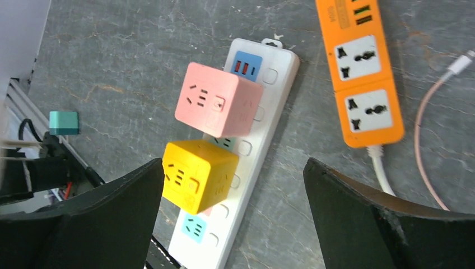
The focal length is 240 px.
Along the camera's viewing axis, the pink cube is 21.9 centimeters out.
Straight-line distance, the pink cube near (220, 96) to the long white power strip near (201, 253): 21.0 centimeters.
The pink cube is roughly 8.0 centimeters across.
The camera is separated from the orange socket strip near (350, 17) by 22.0 centimeters.
The image puts the long white power strip near (201, 253) at a depth of 31.0 centimeters.
